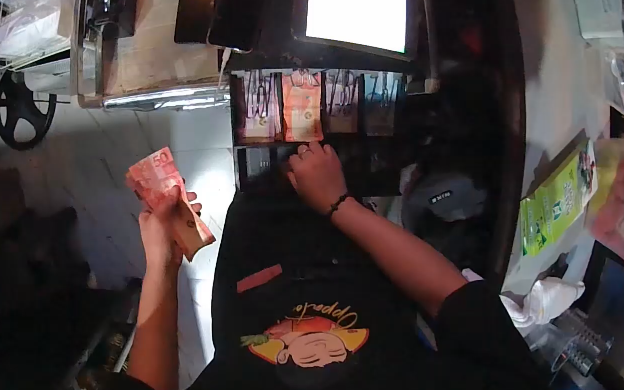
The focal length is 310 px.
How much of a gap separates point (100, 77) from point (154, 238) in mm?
362

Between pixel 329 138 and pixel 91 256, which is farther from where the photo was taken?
pixel 91 256

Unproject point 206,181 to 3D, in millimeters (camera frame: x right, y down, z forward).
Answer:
(-423, -56, 1191)

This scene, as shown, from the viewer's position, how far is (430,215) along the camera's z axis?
2.617 ft

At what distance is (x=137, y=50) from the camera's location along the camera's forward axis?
46.8 centimetres

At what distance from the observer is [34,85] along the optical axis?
66.7 centimetres

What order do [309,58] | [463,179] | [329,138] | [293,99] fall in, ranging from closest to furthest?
[309,58] → [293,99] → [329,138] → [463,179]

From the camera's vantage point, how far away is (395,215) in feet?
2.678

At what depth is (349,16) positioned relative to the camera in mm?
426

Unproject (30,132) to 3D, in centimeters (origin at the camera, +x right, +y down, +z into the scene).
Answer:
(-128.6, -30.4, 95.0)

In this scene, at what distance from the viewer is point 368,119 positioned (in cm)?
54.4

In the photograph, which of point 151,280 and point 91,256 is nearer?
point 151,280

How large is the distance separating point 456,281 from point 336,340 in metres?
0.184

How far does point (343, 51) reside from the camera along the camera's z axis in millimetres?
452

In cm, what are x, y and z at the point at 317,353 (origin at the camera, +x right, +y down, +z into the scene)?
(0.7, 13.2, 23.3)

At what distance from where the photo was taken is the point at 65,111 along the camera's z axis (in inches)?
39.20

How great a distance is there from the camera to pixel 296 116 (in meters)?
0.527

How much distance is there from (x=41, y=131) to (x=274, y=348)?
4.782 feet

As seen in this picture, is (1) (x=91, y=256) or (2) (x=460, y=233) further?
(1) (x=91, y=256)

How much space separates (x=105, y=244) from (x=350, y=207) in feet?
4.153

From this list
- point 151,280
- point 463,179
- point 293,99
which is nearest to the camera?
point 151,280

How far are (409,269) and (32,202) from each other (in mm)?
1615

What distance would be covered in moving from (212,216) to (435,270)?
40.45 inches
